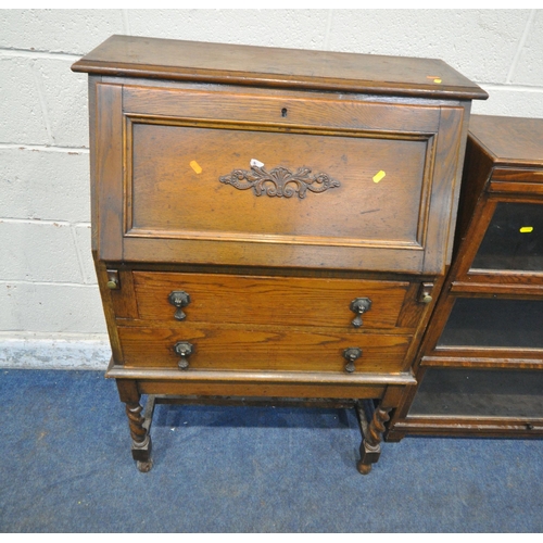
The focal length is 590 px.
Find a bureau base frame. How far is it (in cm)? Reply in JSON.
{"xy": [144, 418], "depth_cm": 155.6}
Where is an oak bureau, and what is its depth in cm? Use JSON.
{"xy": [268, 222], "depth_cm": 114.8}
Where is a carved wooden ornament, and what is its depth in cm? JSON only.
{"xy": [279, 181], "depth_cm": 113.7}
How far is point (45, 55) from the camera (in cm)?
137.2
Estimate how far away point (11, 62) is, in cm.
137.1
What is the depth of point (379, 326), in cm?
126.0
